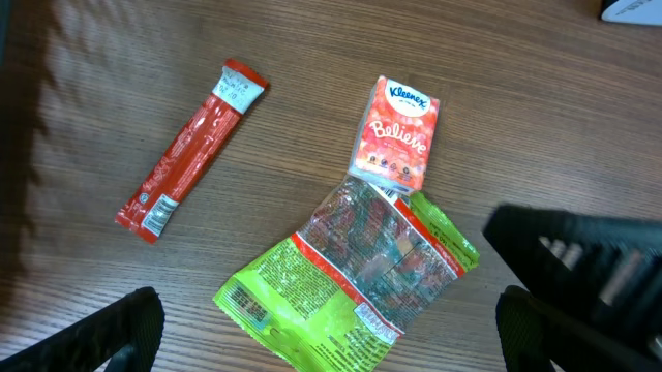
Relative to my gripper, is the red stick sachet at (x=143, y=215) on the left or the right? -> left
How far does the hand have to reach forward to get level with the red stick sachet? Give it in inches. -> 5.7
